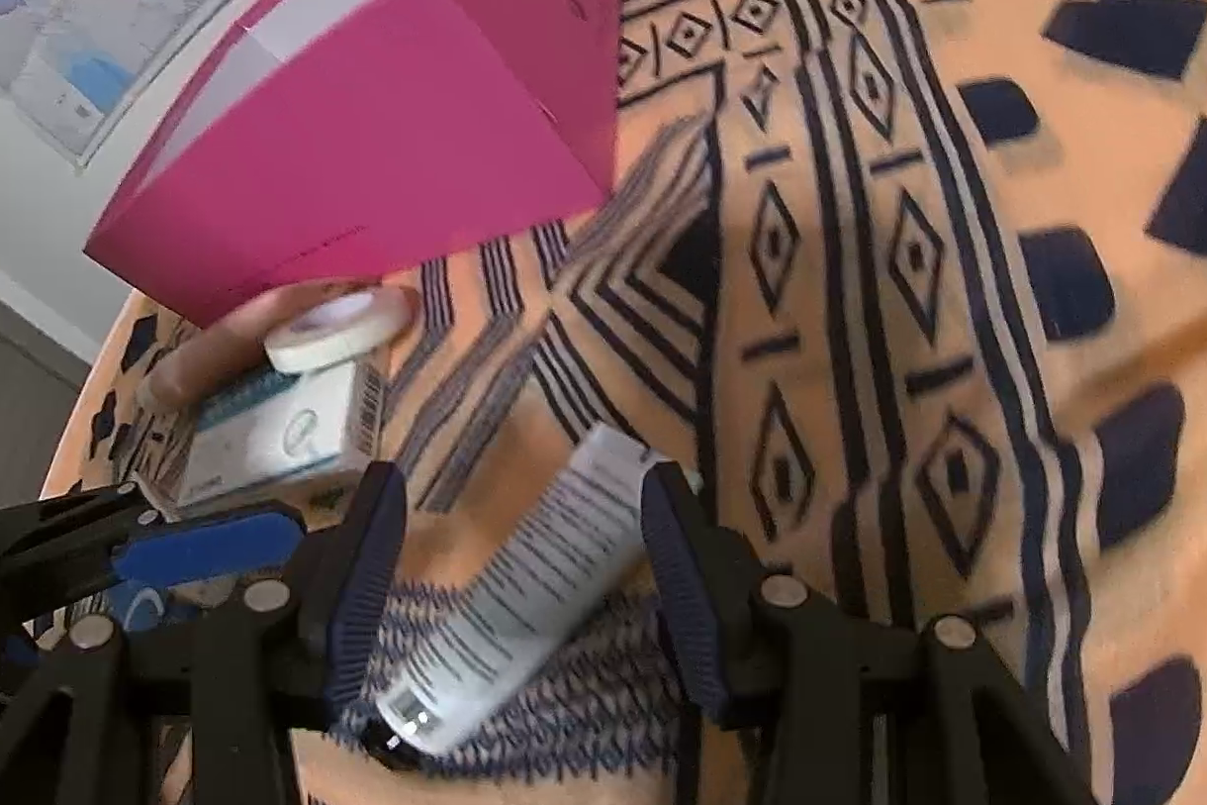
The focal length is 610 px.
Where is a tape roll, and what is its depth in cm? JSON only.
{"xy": [338, 328], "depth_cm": 21.1}
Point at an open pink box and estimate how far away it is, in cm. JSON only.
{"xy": [388, 120], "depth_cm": 18.8}
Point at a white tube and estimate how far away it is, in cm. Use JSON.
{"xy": [526, 595], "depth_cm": 12.3}
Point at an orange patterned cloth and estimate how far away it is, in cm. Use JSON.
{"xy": [892, 318], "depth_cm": 12.6}
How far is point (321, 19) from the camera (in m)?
0.41
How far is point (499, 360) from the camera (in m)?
0.20
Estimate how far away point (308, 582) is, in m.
0.08
